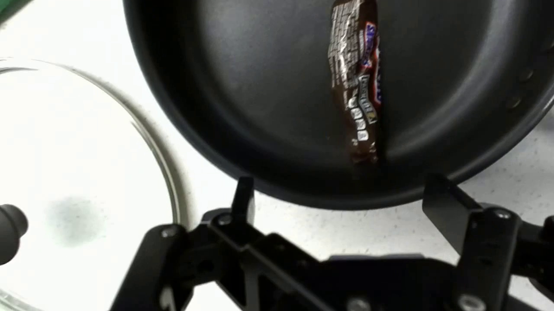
> In this picture, how far from the camera is the black frying pan at pixel <260, 61> (centimetres)? Leave out the unit.
25.2
> What is the depth value of the spot at pixel <247, 77> (centimetres)? Leave out the unit.
25.6
> How far does the candy bar at pixel <356, 82> lie from the point of view of this shot (centimetres)? Leave out the unit.
22.4
